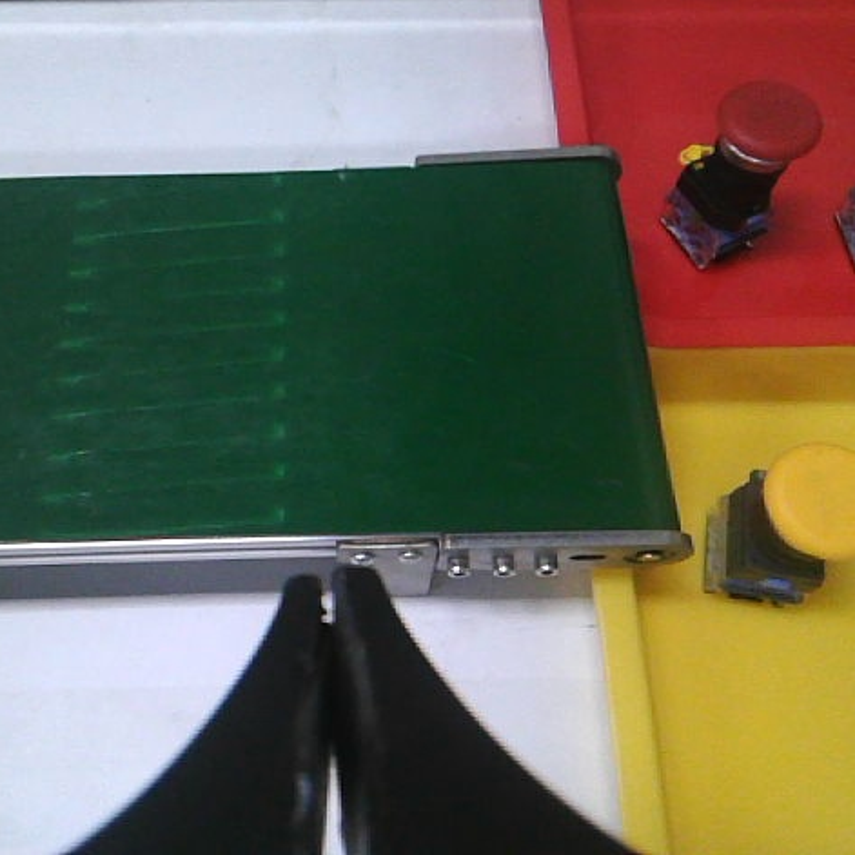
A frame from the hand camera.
Should the TCP slide left or right to align with the yellow tray located at (x=765, y=727)?
A: left B: right

B

How far back from the lens is the yellow tray located at (x=765, y=727)?
A: 12.6 in B: 7.6 in C: 20.8 in D: 34.4 in

A

Is 30 in more than the distance from the fingertips to the red tray located at (x=645, y=57)?
A: No B: Yes

B

relative position of the red button located at (x=770, y=118) wrt fingertips in gripper coords
A: left 6.4 in / up 2.0 in / forward 10.2 in B: right 6.4 in / up 2.0 in / forward 10.2 in C: right 6.4 in / down 2.0 in / forward 10.2 in D: left 6.4 in / down 2.0 in / forward 10.2 in

B

You're trying to reach the yellow-capped button located at (x=830, y=505). Move left or right?
A: right B: left

A

Up or down in the image to point at the yellow tray located at (x=765, y=727)?
A: up B: down

B

How far ahead along the tool axis is the yellow-capped button located at (x=830, y=505) from the TCP?
A: 5.9 in B: 3.1 in

A

